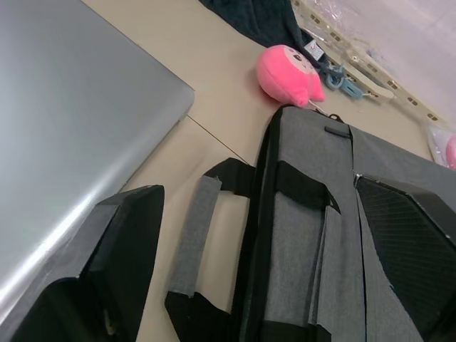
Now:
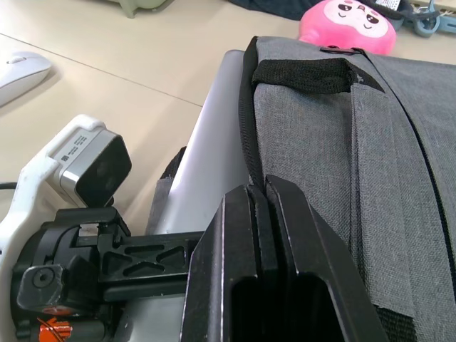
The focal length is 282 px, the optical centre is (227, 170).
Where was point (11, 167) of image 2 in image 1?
out of view
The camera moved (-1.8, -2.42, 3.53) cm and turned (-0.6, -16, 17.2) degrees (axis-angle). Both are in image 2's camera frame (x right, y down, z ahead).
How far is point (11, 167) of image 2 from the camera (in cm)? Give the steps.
In image 1: out of view, so can't triangulate
Depth ~ 23.5 cm
